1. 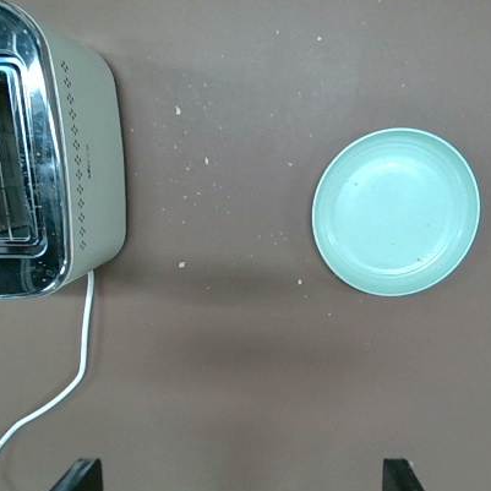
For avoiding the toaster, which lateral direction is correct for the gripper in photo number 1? Right
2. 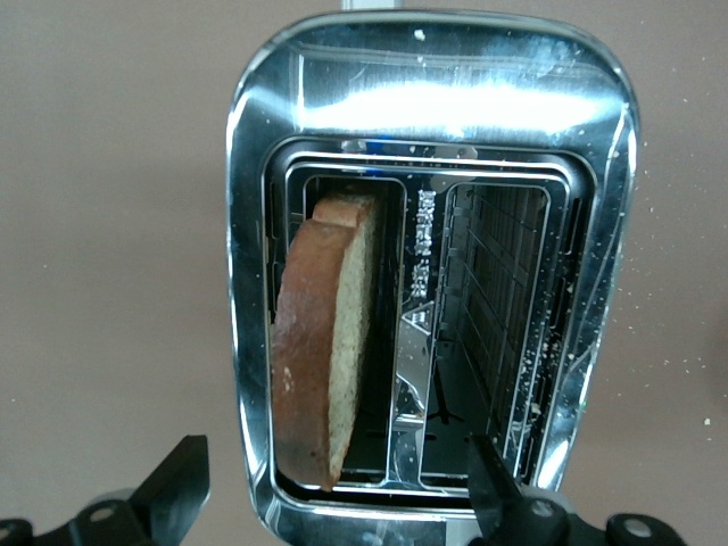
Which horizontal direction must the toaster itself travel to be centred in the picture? Left
